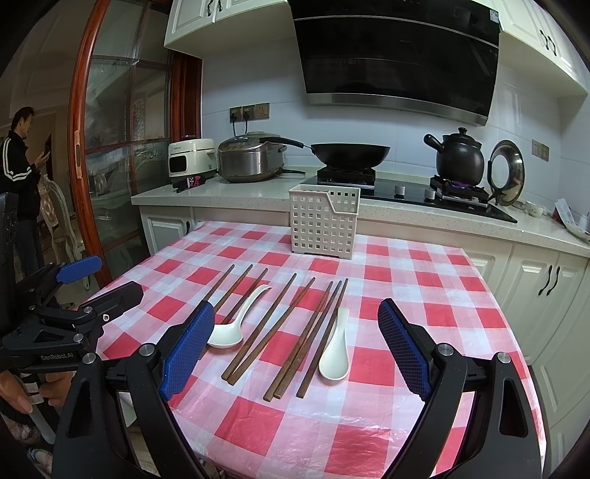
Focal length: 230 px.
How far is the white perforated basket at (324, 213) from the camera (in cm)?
49.8
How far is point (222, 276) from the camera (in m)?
0.43
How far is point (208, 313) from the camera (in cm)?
10.7
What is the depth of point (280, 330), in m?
0.31
